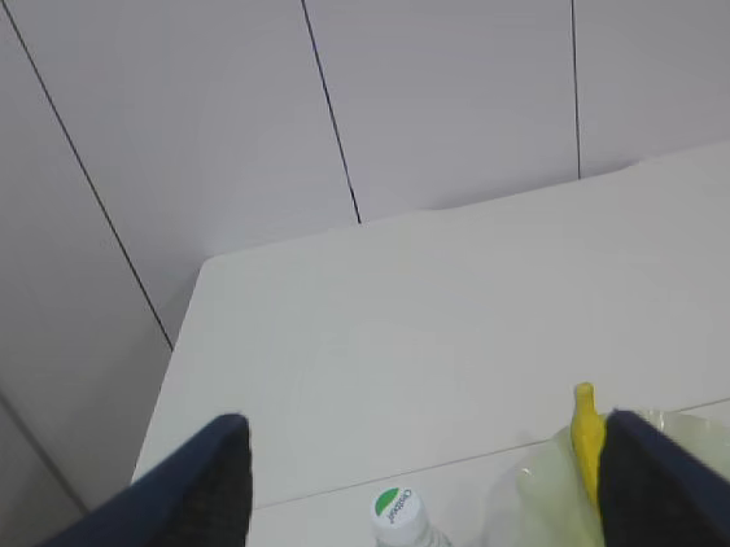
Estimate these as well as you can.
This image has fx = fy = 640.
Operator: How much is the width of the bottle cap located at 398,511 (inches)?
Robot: 1.2 in
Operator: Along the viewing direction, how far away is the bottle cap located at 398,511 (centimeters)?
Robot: 36.9 cm
